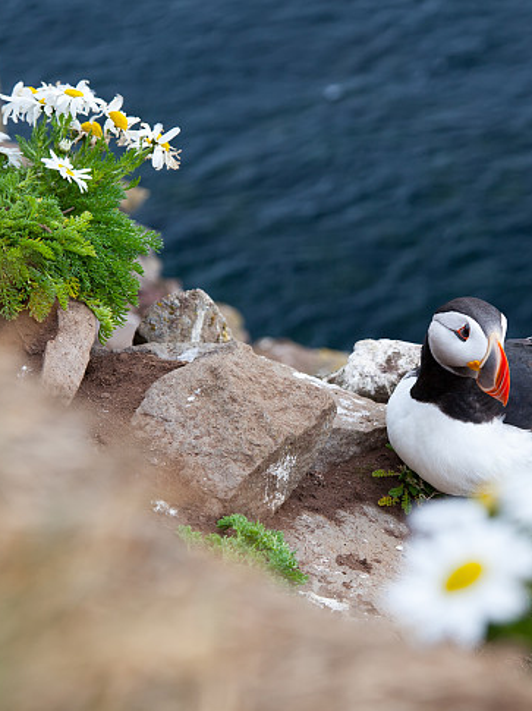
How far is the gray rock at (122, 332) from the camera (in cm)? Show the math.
Edge pixels: (136, 312), (110, 350)
True size: about 29.7 cm
Size in the image = sqrt((136 - 110)^2 + (350 - 312)^2) = 46 px
Focal length: about 1050 px
Distance = focal length * true size / size in the image = 1050 * 29.7 / 46 = 677.9 cm
